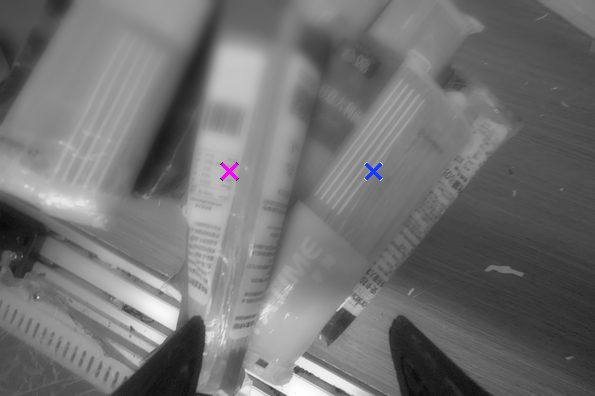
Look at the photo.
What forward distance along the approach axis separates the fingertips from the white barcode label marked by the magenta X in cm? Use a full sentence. The gripper's remaining advance to be level with the white barcode label marked by the magenta X is 8.6cm.
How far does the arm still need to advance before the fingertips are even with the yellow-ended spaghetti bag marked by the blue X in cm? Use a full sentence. The yellow-ended spaghetti bag marked by the blue X lies ahead of the gripper tips, along the gripper axis, by 10.4cm.
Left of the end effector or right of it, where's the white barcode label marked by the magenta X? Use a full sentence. Aligning the TCP with the white barcode label marked by the magenta X requires a shift to the left.
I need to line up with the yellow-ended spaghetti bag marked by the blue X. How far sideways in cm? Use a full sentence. The side-to-side move that centers the gripper on the yellow-ended spaghetti bag marked by the blue X is 6.0cm to the right.
